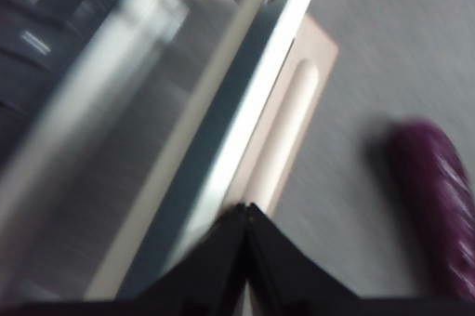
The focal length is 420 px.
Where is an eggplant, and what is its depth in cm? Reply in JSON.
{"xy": [422, 159], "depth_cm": 26.6}
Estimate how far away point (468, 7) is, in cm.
33.5
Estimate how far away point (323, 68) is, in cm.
16.3
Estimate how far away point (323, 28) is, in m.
0.322
